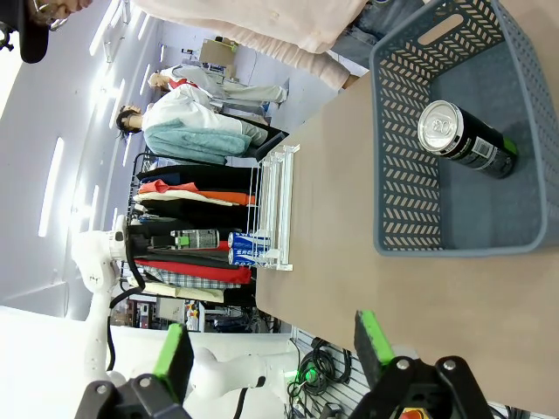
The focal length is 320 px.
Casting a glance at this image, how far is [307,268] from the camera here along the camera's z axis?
806 mm

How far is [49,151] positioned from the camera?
277.6 centimetres

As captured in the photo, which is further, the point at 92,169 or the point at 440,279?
the point at 92,169

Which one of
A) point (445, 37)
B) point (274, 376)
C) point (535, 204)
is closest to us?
point (535, 204)

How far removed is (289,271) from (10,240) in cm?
292.6

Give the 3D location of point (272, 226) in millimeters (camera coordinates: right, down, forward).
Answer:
(-26, 35, 1040)

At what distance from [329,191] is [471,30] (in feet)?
1.59

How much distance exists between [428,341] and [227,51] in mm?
5464

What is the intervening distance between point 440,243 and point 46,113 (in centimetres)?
364.2

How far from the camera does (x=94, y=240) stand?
30.39 inches

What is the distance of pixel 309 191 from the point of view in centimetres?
84.2

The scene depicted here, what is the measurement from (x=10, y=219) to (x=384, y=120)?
3255mm

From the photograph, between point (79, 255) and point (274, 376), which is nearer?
point (79, 255)

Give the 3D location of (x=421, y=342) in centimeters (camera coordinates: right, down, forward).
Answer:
(21.7, 19.5, 42.6)

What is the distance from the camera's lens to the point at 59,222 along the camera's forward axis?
10.404 feet

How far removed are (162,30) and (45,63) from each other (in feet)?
11.61

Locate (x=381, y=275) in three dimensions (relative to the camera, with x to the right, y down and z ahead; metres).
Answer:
(0.182, 0.107, 0.542)

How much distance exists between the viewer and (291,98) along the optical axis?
3274mm

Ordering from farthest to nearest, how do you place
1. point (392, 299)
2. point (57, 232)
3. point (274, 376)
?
1. point (57, 232)
2. point (274, 376)
3. point (392, 299)

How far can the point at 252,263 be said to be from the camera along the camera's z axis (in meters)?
1.02

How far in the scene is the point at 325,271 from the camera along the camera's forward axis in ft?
2.36

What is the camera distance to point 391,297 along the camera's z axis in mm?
508

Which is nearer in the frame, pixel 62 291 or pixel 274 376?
pixel 274 376
